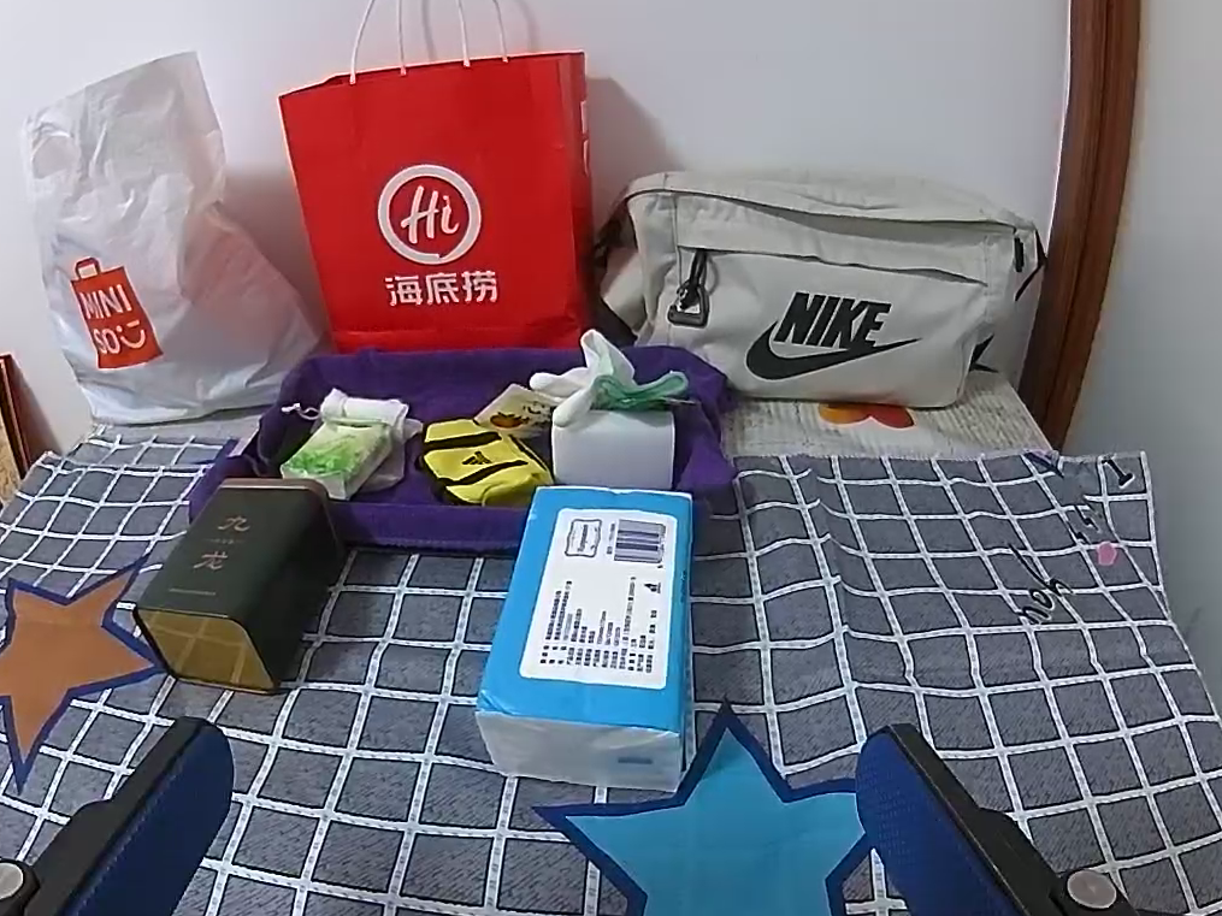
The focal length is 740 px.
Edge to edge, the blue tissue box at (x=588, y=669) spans 3.5 inches.
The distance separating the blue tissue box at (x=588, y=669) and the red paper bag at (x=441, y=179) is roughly 15.9 inches.
